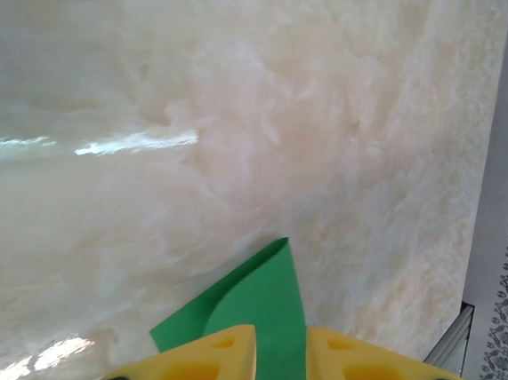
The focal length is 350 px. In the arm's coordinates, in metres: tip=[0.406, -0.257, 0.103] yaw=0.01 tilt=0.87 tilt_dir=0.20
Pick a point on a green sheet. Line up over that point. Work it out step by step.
Green sheet: pixel (258, 294)
Spot straight below the gripper: (128, 254)
Error right in the picture ≈ 0.073 m
Error up in the picture ≈ -0.049 m
Picture right, in the arm's axes = (cos(yaw), sin(yaw)) = (cos(0.01), sin(0.01)) = (1.000, 0.010)
Picture up, in the arm's axes = (-sin(yaw), cos(yaw)) = (-0.010, 1.000)
Move = error right × picture right + error up × picture up = 0.073 × (1.000, 0.010) + (-0.049) × (-0.010, 1.000) = (0.073, -0.048) m
New position = tip + move = (0.406, -0.257) + (0.073, -0.048) = (0.479, -0.305) m
Length of the move = √(0.073² + (-0.048)²) = 0.087 m
Lined up before moving (within 0.02 m)? 0.087 ≥ 0.02, so no
